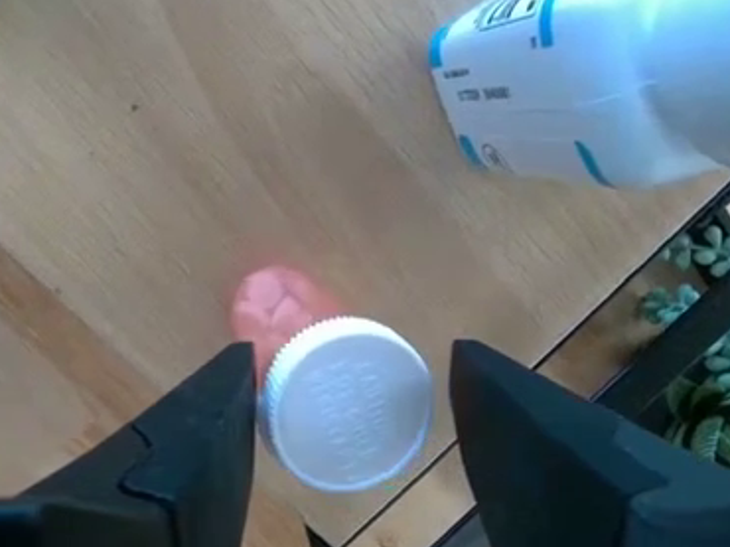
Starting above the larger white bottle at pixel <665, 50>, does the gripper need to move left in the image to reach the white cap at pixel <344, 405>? yes
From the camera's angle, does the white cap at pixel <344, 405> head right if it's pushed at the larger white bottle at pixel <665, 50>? yes
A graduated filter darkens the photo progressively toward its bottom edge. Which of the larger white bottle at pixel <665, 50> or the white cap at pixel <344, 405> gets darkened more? the white cap
